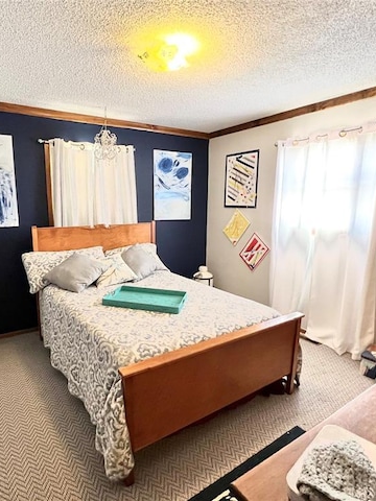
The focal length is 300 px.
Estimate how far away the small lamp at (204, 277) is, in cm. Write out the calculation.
Edge pixels: (203, 265), (203, 284)
Real span ~ 24.8 cm
Span in pixels = 284 - 265 = 19 px
Depth = focal length * real span / span in pixels = 300 * 24.8 / 19 = 391.6 cm
